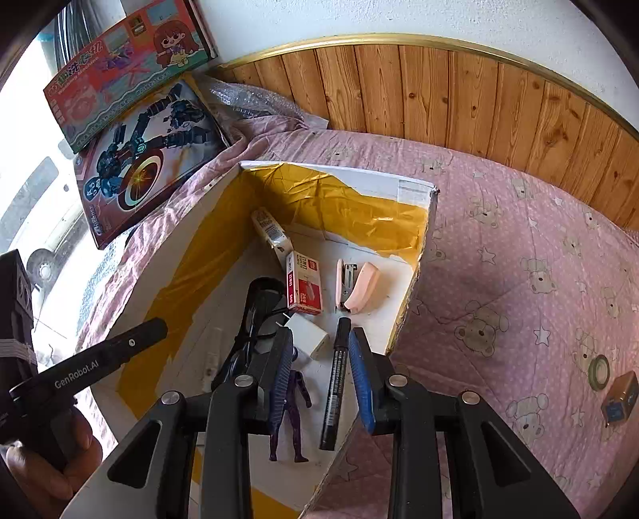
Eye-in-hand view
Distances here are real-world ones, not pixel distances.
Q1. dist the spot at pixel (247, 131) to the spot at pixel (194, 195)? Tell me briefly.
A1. It's about 224 millimeters.

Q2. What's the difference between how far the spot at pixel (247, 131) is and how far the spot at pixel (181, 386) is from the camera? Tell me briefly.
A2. Something like 291 millimeters.

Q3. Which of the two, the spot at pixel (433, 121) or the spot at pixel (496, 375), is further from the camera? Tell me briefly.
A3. The spot at pixel (433, 121) is the more distant one.

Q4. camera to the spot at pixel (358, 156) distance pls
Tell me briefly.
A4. It's 426 millimeters away.

